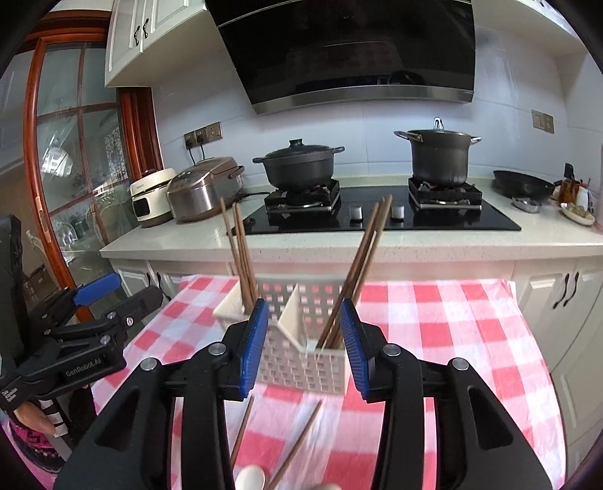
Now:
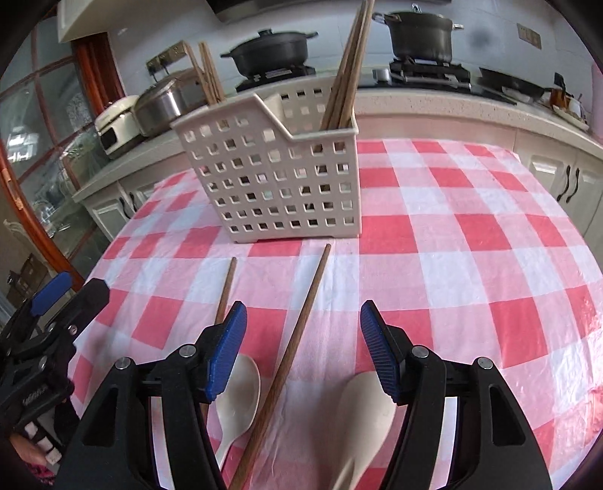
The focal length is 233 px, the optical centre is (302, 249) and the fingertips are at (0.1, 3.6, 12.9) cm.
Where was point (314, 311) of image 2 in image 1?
[303, 445]
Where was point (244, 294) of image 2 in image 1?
[258, 425]
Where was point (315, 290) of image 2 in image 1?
[306, 432]
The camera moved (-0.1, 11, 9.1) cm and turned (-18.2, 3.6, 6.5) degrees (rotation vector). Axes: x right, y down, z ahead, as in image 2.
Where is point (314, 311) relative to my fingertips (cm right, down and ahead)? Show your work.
In image 1: (303, 445)
Lens distortion: too large to triangulate
Estimated depth ≈ 17.7 cm
Right of the camera ≈ 0.9 cm
Down from the camera ≈ 4.9 cm
From the fingertips = (right, down, depth) - fingertips = (0.9, 4.9, 17.7) - (0.1, 3.6, 12.9) = (0.8, 1.3, 4.8) cm
Is that point where the fingertips would close? no
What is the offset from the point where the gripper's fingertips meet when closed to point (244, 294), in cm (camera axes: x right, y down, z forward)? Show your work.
In image 1: (258, 425)
Lens distortion: too large to triangulate
Estimated depth ≈ 20.3 cm
Right of the camera ≈ -5.2 cm
Down from the camera ≈ 4.1 cm
From the fingertips = (right, down, depth) - fingertips = (-5.2, 4.1, 20.3) - (0.1, 3.6, 12.9) = (-5.3, 0.5, 7.4) cm
Is that point where the fingertips would close? no
